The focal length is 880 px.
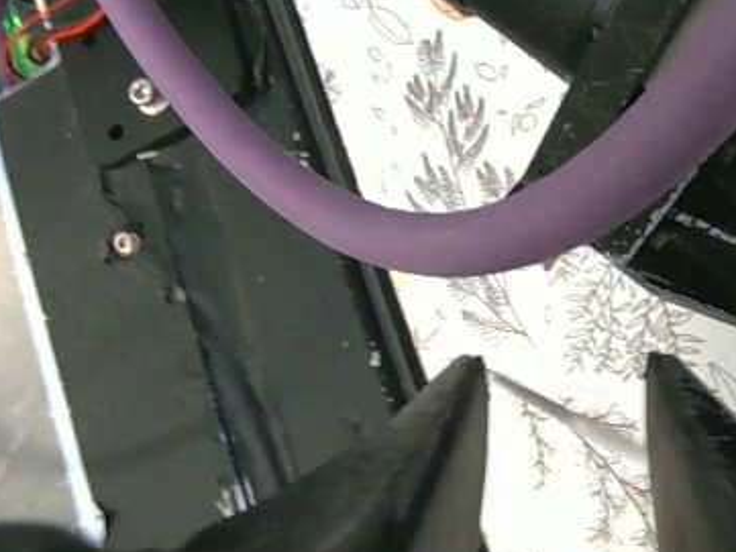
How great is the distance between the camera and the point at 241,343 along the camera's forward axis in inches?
12.79

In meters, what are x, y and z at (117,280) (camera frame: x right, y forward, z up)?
(-0.088, 0.349, -0.001)

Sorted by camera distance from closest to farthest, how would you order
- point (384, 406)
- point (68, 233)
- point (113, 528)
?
point (384, 406)
point (113, 528)
point (68, 233)

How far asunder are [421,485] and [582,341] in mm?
183

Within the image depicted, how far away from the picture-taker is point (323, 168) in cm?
32.1

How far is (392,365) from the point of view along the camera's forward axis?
0.299 metres

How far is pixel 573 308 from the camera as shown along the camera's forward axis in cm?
27.1

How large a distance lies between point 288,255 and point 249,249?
0.016 metres

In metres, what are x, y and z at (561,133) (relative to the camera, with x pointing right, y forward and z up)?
(0.035, 0.158, 0.026)

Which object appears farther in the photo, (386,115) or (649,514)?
(386,115)

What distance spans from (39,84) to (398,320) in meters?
0.179

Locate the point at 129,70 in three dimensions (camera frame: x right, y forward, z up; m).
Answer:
(-0.085, 0.351, 0.076)

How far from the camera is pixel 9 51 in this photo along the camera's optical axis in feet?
1.282

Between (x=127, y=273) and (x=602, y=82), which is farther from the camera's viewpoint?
(x=127, y=273)

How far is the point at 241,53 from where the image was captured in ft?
1.087

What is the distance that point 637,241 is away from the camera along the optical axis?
0.175 meters

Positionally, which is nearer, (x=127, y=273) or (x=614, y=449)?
(x=614, y=449)

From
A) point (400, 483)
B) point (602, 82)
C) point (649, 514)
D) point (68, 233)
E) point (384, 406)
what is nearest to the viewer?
point (400, 483)

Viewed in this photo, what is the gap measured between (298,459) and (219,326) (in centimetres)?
5.6

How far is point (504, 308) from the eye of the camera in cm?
28.2

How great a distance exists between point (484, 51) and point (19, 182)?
0.629 feet

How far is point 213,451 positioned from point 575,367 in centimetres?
13.1

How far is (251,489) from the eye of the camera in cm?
31.6
